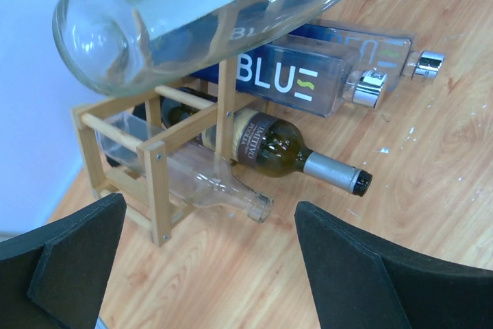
Q: Is the width of the silver cap @ (371, 86) too great for fingers that open to 0.5in?
a: Yes b: No
A: a: Yes
Q: The rack @ (111, 181) doesn't move. Which way, right or left, does the green wine bottle need to travel in the image to reach it?
a: right b: left
A: b: left
Q: State whether the rack @ (111, 181) lies to the right or left of the silver cap @ (371, 86) as seen in the image.
a: left b: right
A: a: left
Q: In the frame, which way do you look from the green wine bottle to find the silver cap @ (371, 86): down or up?
a: up b: down
A: a: up
Q: Relative to where the rack @ (111, 181) is in the frame, is the silver cap @ (371, 86) up or down?
a: up b: down
A: a: up
